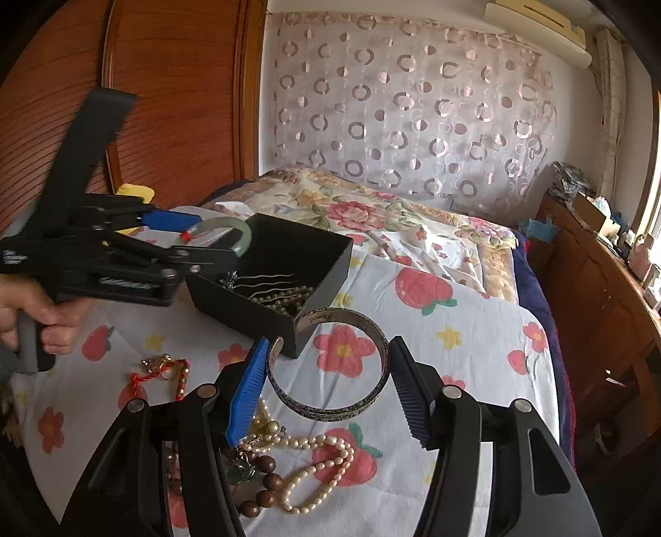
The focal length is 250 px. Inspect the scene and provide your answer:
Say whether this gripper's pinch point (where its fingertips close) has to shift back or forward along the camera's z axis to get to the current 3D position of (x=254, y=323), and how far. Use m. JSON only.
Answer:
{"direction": "forward", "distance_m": 0.079}

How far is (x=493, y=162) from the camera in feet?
4.84

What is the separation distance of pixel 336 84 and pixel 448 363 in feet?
6.86

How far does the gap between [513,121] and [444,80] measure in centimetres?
58.5

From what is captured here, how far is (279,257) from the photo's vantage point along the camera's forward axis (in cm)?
30.5

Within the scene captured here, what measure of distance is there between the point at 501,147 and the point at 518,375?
6.294 ft

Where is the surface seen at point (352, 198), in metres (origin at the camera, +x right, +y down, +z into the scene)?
(0.114, -0.392, 1.211)

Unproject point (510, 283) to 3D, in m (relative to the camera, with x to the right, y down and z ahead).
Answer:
(0.680, 0.021, 0.782)

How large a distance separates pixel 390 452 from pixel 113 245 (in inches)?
9.17

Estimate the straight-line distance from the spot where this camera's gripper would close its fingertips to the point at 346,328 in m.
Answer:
0.12

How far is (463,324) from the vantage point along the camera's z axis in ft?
0.85

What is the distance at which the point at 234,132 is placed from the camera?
1097 millimetres

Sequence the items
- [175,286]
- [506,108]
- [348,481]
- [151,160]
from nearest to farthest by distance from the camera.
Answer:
[175,286] < [348,481] < [151,160] < [506,108]

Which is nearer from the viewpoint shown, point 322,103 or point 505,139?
point 505,139

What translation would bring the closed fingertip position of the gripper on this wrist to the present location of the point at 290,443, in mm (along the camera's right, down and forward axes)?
(-30, 83, 25)

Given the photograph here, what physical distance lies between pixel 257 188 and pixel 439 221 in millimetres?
885

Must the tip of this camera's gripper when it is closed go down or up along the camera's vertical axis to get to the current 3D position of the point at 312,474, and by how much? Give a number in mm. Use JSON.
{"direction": "down", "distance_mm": 101}

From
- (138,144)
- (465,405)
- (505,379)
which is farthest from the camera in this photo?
(138,144)

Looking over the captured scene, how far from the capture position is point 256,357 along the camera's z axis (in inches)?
3.94

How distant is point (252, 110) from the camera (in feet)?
5.82

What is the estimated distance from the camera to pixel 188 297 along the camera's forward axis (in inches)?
10.29

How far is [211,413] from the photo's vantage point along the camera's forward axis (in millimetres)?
66

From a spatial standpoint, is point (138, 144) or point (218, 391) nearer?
point (218, 391)

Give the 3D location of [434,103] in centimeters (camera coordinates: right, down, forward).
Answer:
(76.6, -127.9, 141.8)

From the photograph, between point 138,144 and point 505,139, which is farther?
point 505,139

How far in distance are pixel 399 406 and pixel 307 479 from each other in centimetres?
9.5

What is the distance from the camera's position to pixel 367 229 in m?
0.99
